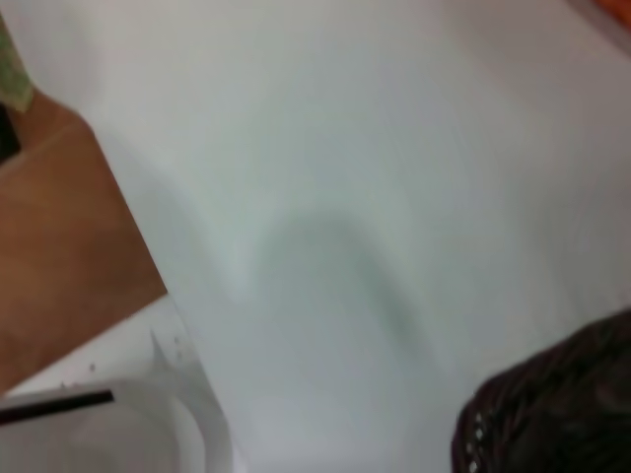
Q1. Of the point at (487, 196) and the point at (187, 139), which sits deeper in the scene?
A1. the point at (187, 139)

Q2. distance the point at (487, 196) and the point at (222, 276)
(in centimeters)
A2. 15.1 cm

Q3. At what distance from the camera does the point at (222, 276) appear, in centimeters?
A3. 33.8 cm

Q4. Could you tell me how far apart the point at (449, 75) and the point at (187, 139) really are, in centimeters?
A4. 15.4 cm

